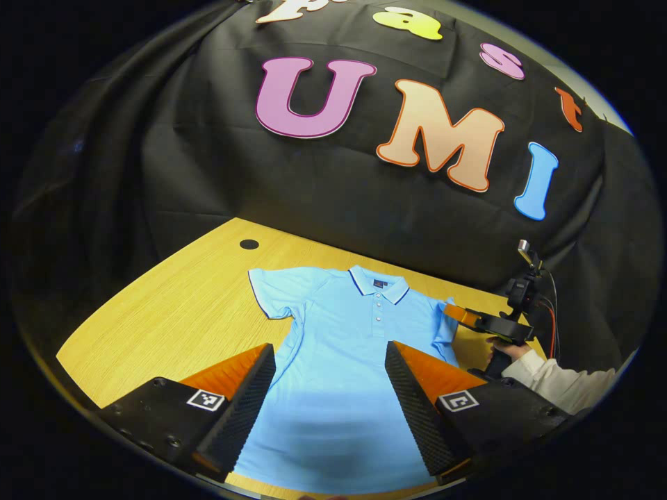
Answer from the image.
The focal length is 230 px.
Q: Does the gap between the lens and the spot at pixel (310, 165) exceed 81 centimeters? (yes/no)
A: no
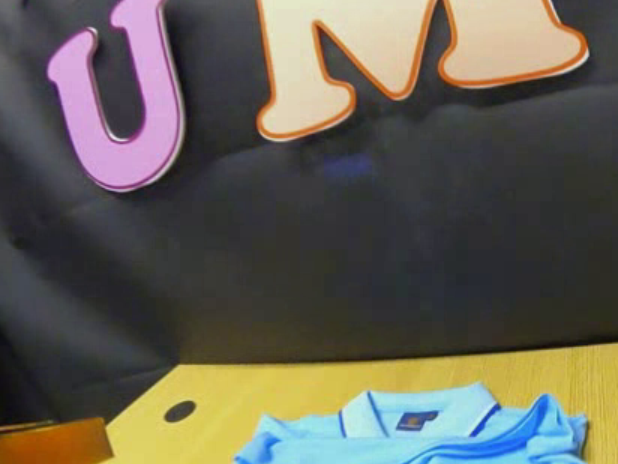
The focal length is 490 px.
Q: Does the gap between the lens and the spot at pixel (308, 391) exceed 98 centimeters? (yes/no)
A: no
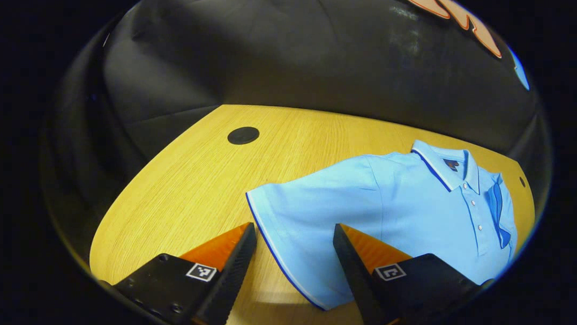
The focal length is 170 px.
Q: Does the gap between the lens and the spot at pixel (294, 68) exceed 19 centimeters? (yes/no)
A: yes
